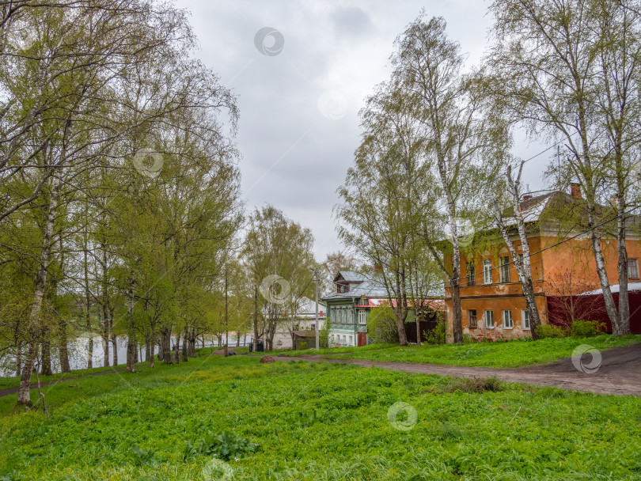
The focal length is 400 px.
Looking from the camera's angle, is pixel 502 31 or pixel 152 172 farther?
pixel 502 31

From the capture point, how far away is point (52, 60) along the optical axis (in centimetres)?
708

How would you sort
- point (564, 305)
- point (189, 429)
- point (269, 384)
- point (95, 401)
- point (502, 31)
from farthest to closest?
point (564, 305), point (502, 31), point (269, 384), point (95, 401), point (189, 429)

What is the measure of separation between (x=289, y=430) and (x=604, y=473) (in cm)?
499

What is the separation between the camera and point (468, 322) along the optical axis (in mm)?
28453

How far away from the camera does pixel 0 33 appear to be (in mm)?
5664

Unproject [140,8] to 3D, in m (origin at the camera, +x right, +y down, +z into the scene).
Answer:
(-2.81, -3.63, 6.29)

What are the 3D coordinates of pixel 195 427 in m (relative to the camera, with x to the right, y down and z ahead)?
(-2.54, 3.82, 8.21)

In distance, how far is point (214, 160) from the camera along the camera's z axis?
7344mm

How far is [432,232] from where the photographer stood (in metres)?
23.3

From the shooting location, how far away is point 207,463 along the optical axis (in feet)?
18.4

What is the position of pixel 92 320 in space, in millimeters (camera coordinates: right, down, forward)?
(-9045, 3182, 15945)

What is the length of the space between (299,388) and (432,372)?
518 cm

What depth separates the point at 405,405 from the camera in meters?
8.39

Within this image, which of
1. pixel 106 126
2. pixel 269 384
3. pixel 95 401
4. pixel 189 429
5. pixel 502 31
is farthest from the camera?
pixel 502 31

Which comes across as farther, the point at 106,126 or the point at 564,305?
the point at 564,305

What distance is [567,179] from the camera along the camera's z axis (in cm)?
1623

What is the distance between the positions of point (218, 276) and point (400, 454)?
24.9 meters

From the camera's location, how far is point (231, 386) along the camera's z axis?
13.1 metres

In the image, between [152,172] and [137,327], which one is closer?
[152,172]

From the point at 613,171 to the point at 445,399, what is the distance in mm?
12595

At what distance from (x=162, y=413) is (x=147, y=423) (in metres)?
0.81

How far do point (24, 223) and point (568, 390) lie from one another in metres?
15.9
